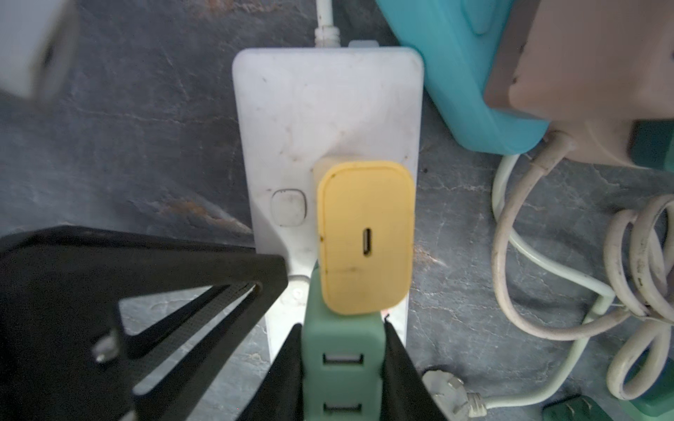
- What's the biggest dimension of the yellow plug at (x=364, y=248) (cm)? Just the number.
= 4.3
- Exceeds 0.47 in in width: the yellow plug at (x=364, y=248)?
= yes
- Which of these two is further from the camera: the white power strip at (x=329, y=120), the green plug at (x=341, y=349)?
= white power strip
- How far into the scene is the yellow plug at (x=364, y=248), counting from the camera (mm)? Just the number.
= 70
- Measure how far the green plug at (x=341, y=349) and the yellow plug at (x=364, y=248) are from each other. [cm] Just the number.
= 3.1
